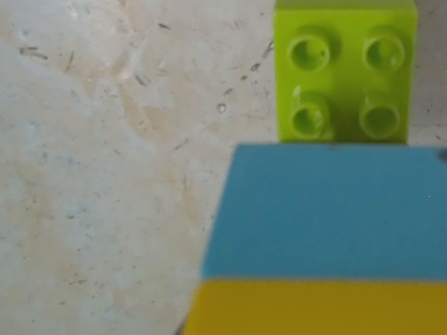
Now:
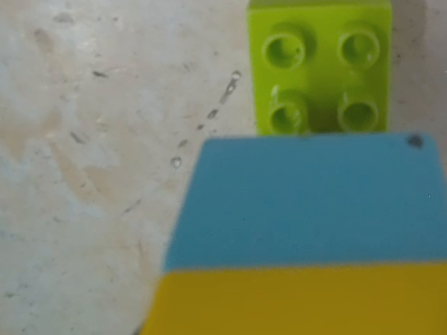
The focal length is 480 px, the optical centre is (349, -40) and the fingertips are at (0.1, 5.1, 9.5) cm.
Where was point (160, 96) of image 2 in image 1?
[213, 48]
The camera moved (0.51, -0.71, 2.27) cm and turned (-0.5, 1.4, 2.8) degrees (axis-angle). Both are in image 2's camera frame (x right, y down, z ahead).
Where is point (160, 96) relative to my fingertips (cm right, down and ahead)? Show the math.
Match in image 1: (213, 48)
Lens distortion: small
Without the rotation = (213, 48) rotated by (0.5, -1.4, -2.8) degrees = (205, 51)
Disparity in x = 205 - 160 = 45 px
Pixels from centre = 205 - 349 = -144 px
Depth = (focal length · move right - pixels from centre · move ahead) / disparity = (480 · 0.51 - (-144) · 2.27) / 45 = (244.8 - (-326.88)) / 45 = 571.68 / 45 = 12.7 cm
Right of the camera ≈ -5.0 cm
Down from the camera ≈ 3.4 cm
Offset = (right, down, depth) - fingertips = (-5.0, 3.4, 12.7) - (0.1, 5.1, 9.5) = (-5.1, -1.7, 3.2) cm
Between the fingers? no
